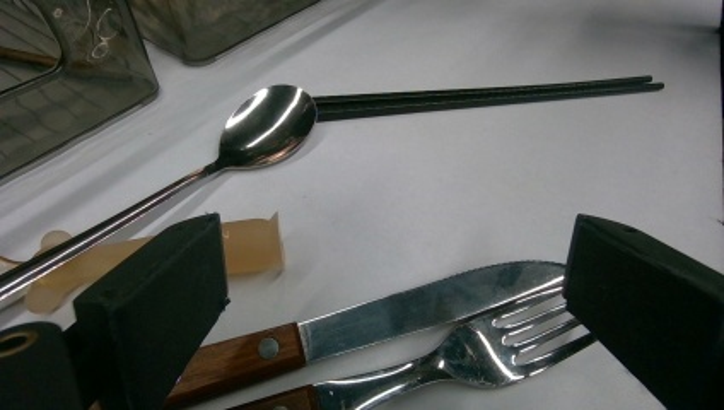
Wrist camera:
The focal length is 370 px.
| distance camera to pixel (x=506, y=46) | 0.255 metres. |
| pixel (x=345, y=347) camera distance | 0.116 metres. |
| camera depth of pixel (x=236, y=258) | 0.125 metres. |
